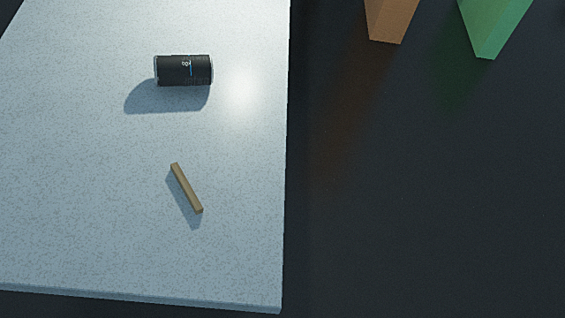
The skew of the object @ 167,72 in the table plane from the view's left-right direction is 13 degrees.
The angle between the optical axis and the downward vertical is 39 degrees.
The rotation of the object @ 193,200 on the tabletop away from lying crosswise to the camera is 59 degrees.
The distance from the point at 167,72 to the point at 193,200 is 29.6 centimeters.
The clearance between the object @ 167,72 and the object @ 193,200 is 19.8 centimeters.
